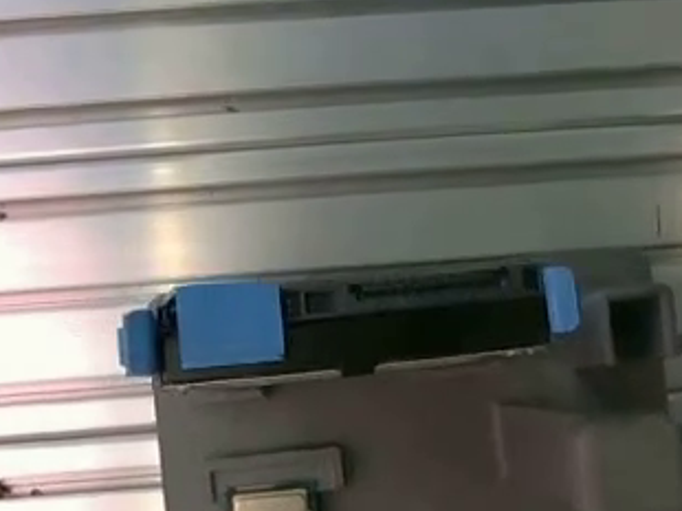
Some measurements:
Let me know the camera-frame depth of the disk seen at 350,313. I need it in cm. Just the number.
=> 22.3
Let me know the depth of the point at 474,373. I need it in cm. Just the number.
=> 36.8
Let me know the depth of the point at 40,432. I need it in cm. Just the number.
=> 36.7
